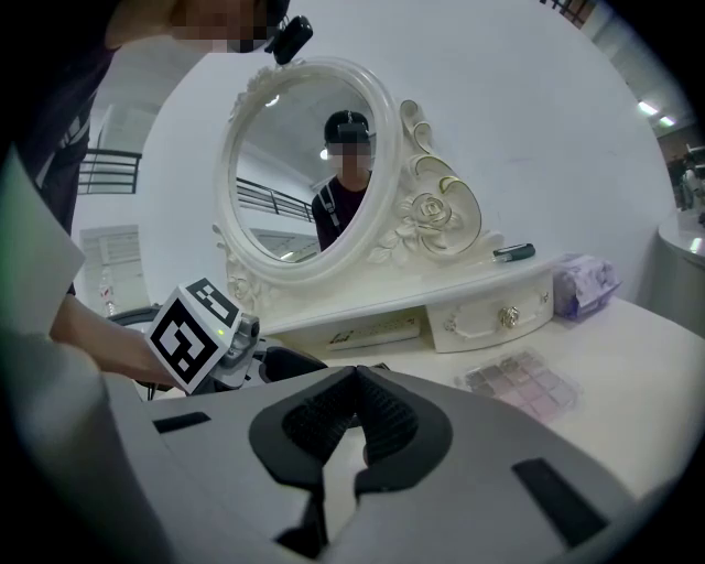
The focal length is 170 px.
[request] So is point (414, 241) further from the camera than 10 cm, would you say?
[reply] Yes.
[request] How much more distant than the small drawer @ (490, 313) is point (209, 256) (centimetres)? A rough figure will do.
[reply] 35
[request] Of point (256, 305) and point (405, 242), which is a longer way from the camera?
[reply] point (256, 305)
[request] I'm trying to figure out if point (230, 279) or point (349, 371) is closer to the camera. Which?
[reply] point (349, 371)
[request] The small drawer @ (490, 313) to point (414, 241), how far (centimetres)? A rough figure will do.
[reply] 17
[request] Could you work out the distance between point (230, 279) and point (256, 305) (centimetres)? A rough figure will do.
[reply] 13
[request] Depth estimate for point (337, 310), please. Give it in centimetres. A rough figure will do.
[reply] 23
